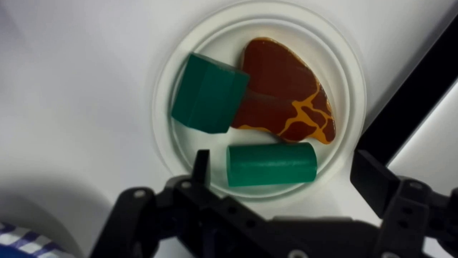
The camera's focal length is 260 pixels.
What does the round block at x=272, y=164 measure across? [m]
roughly 0.030 meters
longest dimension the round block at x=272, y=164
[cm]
6.6 centimeters.
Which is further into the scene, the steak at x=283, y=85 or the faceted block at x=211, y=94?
That would be the steak.
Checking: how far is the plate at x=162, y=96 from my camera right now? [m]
Depth: 0.179 meters.
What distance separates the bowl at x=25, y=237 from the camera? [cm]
Roughly 16.2 centimeters from the viewpoint.
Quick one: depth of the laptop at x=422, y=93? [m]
0.189 meters or so.
